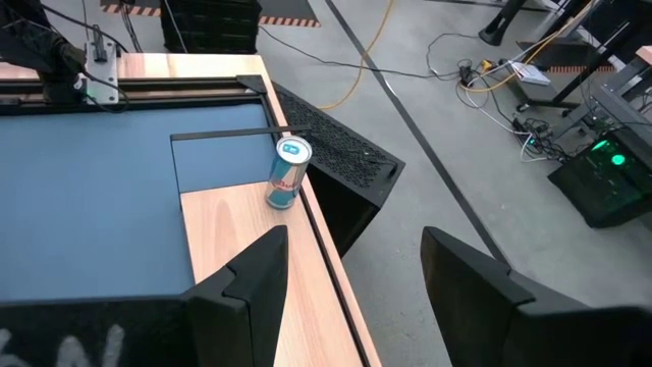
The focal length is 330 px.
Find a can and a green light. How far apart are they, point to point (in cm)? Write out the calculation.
Can: at (292, 147), depth ~ 48.5 cm
Green light: at (618, 158), depth ~ 203.9 cm
Offset in the image plane ~ 186.2 cm
Depth offset = 203.9 - 48.5 = 155.4 cm
Straight-line distance = sqrt(offset in the image plane**2 + depth offset**2) = sqrt(186.2**2 + 155.4**2) = 242.5 cm
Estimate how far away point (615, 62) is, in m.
2.532
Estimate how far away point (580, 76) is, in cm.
257.1
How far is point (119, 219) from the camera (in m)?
0.528
